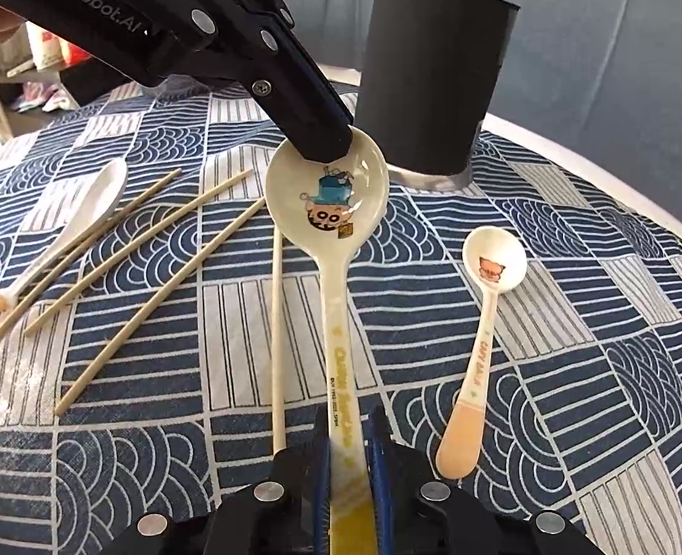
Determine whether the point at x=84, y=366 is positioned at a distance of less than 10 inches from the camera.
Yes
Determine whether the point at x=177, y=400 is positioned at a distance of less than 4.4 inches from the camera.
No
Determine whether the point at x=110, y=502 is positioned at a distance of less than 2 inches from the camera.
No
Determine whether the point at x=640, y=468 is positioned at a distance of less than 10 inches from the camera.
Yes
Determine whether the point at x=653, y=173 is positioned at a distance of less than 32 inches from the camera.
Yes
